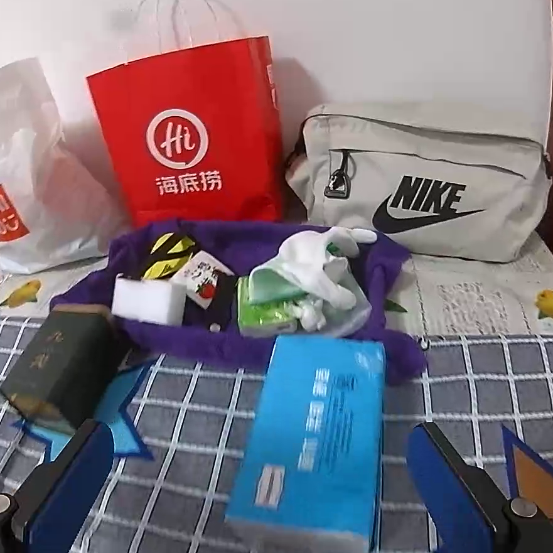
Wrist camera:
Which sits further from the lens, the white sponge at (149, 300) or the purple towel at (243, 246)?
the purple towel
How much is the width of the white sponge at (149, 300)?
43 mm
